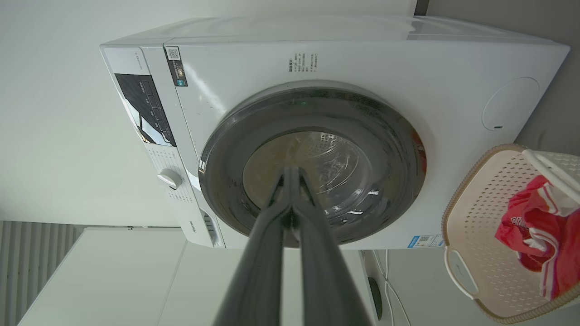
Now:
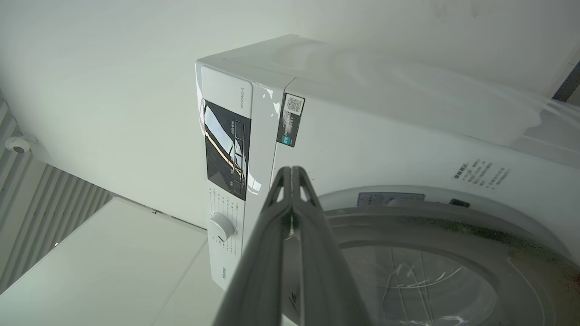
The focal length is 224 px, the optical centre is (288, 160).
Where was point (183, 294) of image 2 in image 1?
[183, 291]
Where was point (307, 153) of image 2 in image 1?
[198, 85]
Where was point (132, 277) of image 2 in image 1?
[129, 295]
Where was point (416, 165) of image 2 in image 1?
[265, 70]
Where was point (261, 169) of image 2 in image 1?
[174, 113]
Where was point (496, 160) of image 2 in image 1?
[307, 50]
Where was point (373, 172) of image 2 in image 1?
[244, 86]
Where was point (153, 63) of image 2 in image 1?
[76, 83]
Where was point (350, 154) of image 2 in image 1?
[224, 77]
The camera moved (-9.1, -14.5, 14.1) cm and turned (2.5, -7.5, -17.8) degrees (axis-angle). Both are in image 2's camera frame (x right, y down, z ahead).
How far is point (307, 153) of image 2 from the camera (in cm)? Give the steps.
Same point in image 1: (198, 85)
Lens distortion: small
Without the rotation = (198, 85) rotated by (-2.5, 7.5, 17.8) degrees = (255, 80)
Shift in y = 80 - 153 = -73 px
Pixels from centre = 80 - 160 = -80 px
Depth = (focal length × move down - pixels from centre × move ahead) / shift = (224 × (-14.5) - (-80) × 14.1) / (-73) = (-3248 - (-1128)) / (-73) = -2120 / (-73) = 29.0 cm
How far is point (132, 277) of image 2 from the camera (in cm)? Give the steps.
Same point in image 1: (129, 295)
Lens distortion: small
Without the rotation = (129, 295) rotated by (-2.5, 7.5, 17.8) degrees = (135, 248)
Shift in y = 248 - 277 = -29 px
Pixels from centre = 248 - 160 = 88 px
Depth = (focal length × move down - pixels from centre × move ahead) / shift = (224 × (-14.5) - 88 × 14.1) / (-29) = (-3248 - 1240.8) / (-29) = -4488.8 / (-29) = 154.8 cm
